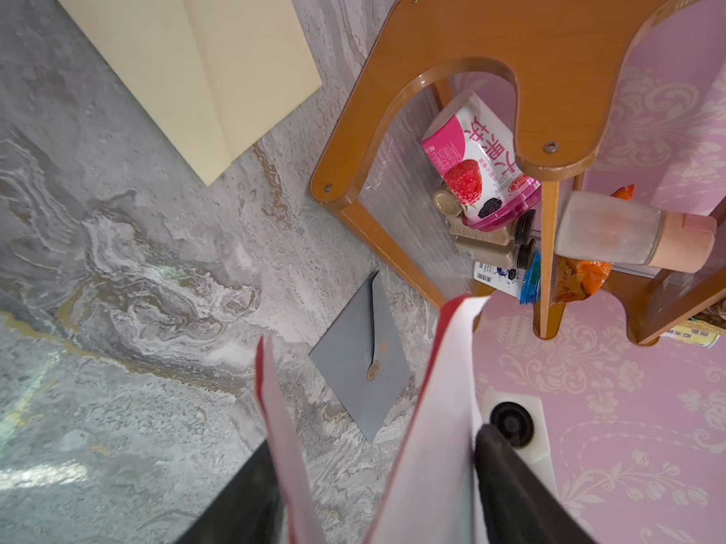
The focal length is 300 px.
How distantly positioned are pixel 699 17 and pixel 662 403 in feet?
1.793

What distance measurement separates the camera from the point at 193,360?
19.7 cm

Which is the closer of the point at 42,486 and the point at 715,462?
the point at 42,486

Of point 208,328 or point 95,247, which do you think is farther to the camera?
point 208,328

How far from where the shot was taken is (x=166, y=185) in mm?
163

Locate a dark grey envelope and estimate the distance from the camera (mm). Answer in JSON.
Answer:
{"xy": [361, 363], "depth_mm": 354}

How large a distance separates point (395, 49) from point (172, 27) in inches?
6.09

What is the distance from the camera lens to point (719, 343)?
481mm

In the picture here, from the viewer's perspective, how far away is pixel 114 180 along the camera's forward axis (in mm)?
146

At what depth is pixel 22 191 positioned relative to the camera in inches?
4.96

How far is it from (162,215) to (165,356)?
0.248 feet

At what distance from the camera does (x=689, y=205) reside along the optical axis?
396mm

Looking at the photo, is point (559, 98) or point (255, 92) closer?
point (559, 98)

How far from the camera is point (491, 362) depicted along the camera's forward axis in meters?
0.652

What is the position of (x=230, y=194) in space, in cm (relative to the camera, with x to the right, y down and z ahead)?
(-7.8, -4.4, 19.0)

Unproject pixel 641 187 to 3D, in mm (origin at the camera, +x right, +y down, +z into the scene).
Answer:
(404, -116, 411)

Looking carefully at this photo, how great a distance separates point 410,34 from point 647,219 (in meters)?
0.255

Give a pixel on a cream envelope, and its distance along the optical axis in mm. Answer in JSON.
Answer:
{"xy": [198, 80], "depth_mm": 156}

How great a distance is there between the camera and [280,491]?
75 millimetres
